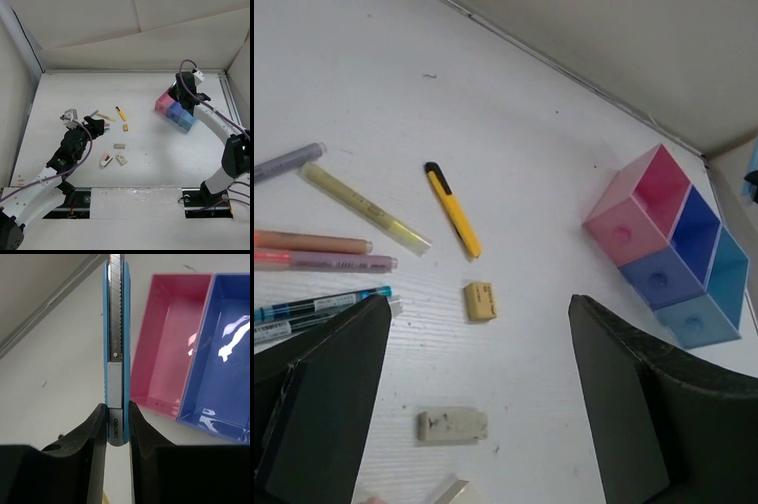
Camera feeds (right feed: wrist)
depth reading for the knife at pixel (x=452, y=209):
15 inches
